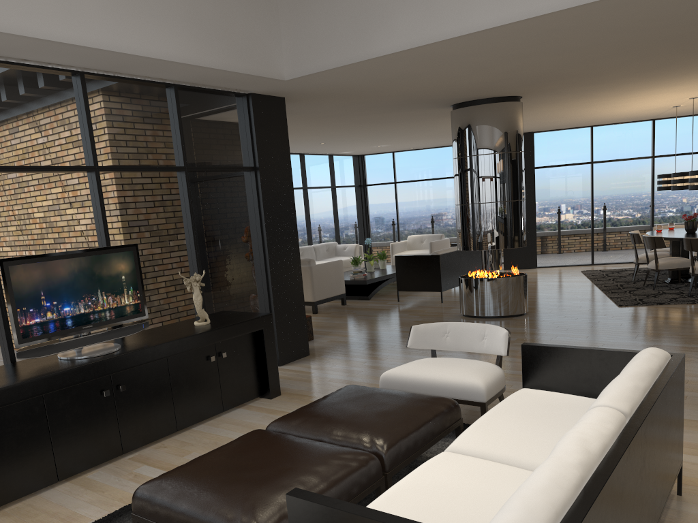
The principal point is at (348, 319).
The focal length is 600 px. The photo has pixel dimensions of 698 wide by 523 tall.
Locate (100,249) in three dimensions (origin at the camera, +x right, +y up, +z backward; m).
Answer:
(-1.73, 0.48, -4.19)

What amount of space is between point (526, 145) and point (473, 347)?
29.1 feet

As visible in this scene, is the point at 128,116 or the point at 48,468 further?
the point at 128,116

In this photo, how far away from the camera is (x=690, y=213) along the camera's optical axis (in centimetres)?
1163

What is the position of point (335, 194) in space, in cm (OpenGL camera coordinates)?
(-31, 279, -1344)

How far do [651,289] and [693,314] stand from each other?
1833 millimetres

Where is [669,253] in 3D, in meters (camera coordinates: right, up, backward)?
(5.07, 1.04, -9.54)

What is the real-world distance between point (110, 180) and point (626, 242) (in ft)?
34.1

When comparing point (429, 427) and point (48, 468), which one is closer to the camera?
point (429, 427)

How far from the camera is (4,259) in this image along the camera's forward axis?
12.1 feet

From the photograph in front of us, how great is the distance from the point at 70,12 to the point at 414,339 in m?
3.14

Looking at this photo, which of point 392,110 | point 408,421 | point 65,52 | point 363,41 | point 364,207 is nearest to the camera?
point 408,421

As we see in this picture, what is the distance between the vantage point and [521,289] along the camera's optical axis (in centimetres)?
775

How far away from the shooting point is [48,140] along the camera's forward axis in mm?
4354

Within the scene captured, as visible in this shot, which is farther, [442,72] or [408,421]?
[442,72]

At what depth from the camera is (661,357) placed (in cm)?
279

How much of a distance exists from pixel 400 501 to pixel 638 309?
651 centimetres

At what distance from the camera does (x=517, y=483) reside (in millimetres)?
2301

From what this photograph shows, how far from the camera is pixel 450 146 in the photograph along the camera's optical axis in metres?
13.6

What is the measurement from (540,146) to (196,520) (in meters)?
11.4

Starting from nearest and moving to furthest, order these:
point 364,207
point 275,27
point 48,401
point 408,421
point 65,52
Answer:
point 408,421 → point 48,401 → point 65,52 → point 275,27 → point 364,207

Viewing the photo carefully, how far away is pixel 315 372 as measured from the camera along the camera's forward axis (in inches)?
235

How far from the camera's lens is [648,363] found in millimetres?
2665
